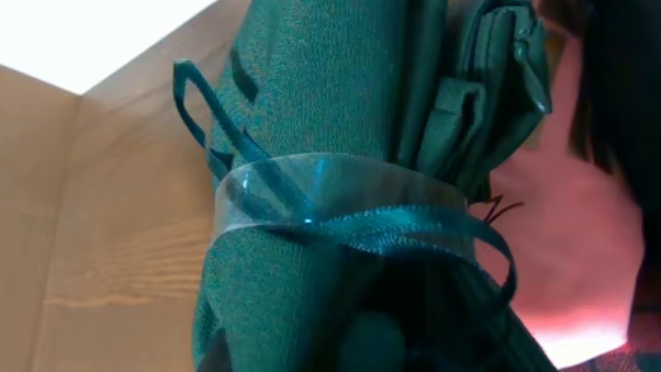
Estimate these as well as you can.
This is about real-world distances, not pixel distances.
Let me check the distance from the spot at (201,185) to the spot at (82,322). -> Somewhere around 10.5 inches.
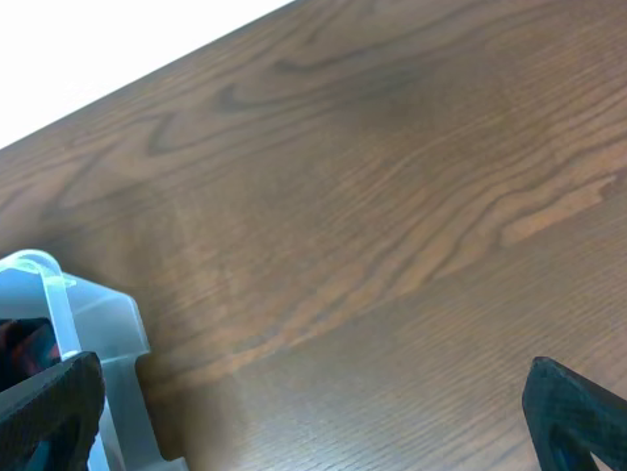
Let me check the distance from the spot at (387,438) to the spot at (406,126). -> Somewhere around 11.7 inches.
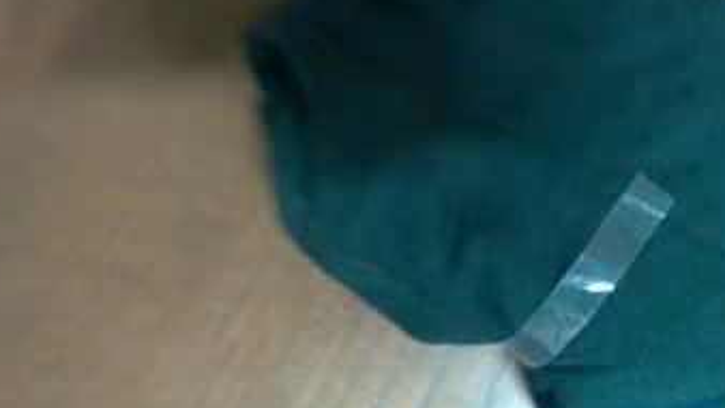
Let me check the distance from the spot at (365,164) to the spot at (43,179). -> Somewhere around 4.0 inches.
